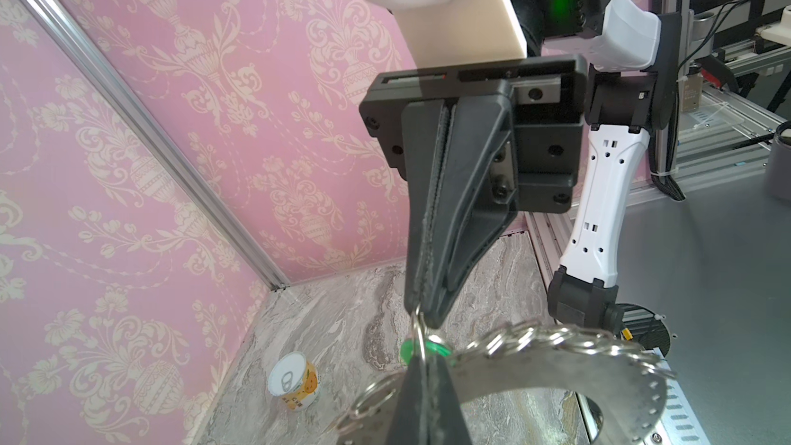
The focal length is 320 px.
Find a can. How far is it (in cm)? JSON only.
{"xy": [292, 378], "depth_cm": 57.9}
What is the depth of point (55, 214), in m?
0.526
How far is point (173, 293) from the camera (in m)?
0.671
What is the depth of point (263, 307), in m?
0.851
